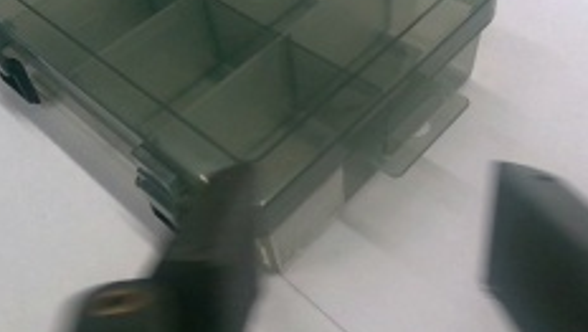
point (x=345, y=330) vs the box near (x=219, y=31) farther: The box near (x=219, y=31).
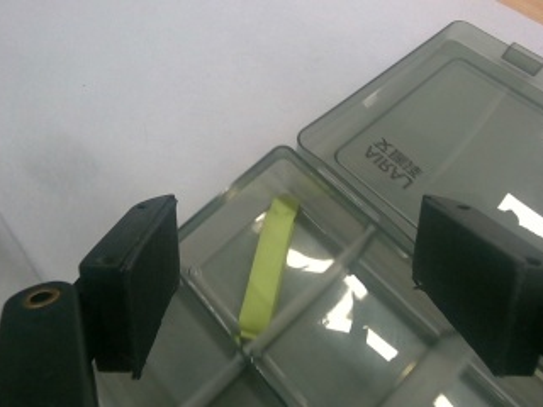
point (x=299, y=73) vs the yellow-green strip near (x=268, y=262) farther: Point (x=299, y=73).
